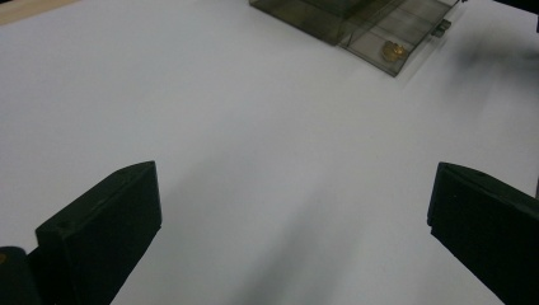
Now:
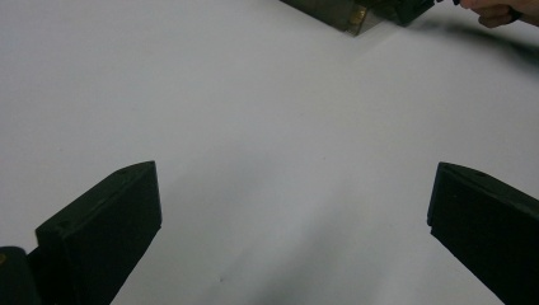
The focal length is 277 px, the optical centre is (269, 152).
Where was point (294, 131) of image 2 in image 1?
[287, 171]
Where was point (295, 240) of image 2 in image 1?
[293, 291]
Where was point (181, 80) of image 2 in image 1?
[174, 125]
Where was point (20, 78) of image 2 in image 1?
[21, 140]
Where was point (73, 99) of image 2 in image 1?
[73, 159]
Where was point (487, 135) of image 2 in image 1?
[478, 153]
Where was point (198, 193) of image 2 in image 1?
[200, 250]
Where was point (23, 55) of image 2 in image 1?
[20, 113]
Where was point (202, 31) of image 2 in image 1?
[191, 62]
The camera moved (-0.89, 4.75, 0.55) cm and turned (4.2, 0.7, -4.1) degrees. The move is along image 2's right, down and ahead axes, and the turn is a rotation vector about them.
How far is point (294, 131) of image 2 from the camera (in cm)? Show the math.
Same point in image 1: (287, 171)
Lens distortion: small
With the camera's turn undone = (287, 171) rotated by (-4.2, -0.7, 4.1) degrees = (282, 193)
Disparity in y = 193 − 131 = 62 px
Pixels from centre = 193 − 152 = 41 px
Depth = (focal length × move down − pixels from centre × move ahead) / disparity = (277 × 4.75 − 41 × 0.55) / 62 = (1315.75 − 22.55) / 62 = 1293.2 / 62 = 20.9 cm
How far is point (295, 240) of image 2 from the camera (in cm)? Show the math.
Same point in image 1: (293, 291)
Lens distortion: small
With the camera's turn undone = (293, 291) rotated by (-4.2, -0.7, 4.1) degrees = (279, 319)
Disparity in y = 319 − 240 = 79 px
Pixels from centre = 319 − 152 = 167 px
Depth = (focal length × move down − pixels from centre × move ahead) / disparity = (277 × 4.75 − 167 × 0.55) / 79 = (1315.75 − 91.85) / 79 = 1223.9 / 79 = 15.5 cm
